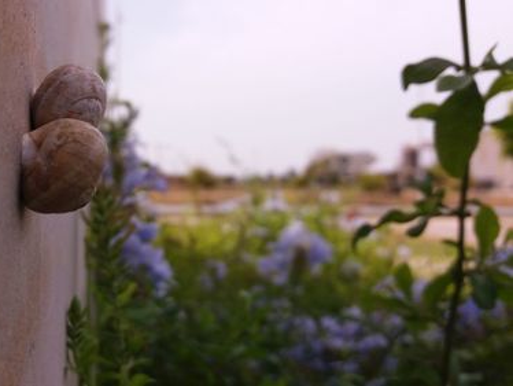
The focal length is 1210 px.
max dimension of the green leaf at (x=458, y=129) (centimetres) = 4.8
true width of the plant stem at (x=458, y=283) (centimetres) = 0.3
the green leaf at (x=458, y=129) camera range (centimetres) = 61.2
